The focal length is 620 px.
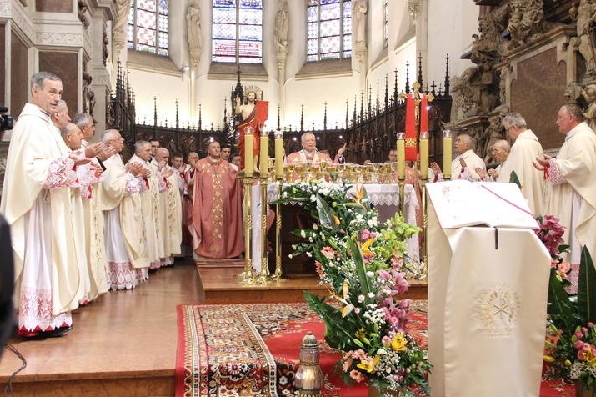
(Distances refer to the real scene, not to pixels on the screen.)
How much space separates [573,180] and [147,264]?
4.73 metres

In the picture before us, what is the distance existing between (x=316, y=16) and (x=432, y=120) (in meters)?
10.0

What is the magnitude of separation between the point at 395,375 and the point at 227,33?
19.9m

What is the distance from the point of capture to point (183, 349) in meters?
3.89

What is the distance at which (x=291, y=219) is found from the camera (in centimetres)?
651

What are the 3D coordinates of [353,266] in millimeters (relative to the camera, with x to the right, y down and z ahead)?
(300, 370, 3395)

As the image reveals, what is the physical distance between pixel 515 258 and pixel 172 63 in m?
18.9

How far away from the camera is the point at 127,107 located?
15.5 m

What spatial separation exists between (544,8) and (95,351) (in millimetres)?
7489

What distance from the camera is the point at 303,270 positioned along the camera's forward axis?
6453mm

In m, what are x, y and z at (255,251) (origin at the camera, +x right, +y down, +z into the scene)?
(-0.44, 0.55, 6.44)

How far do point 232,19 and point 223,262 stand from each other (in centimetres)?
1508

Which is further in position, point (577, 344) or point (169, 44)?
point (169, 44)

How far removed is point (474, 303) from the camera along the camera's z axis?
9.55 ft

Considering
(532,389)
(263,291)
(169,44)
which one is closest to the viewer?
(532,389)

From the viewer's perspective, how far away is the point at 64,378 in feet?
11.3

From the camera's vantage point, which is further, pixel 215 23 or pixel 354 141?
pixel 215 23

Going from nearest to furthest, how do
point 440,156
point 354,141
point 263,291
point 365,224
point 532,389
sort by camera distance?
point 532,389, point 365,224, point 263,291, point 440,156, point 354,141

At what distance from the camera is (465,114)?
11313mm

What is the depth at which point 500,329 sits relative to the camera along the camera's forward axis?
2.94 metres

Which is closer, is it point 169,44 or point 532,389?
point 532,389

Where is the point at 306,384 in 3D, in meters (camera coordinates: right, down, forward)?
(0.04, 0.99, 3.34)

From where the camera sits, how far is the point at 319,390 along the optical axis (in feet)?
11.1
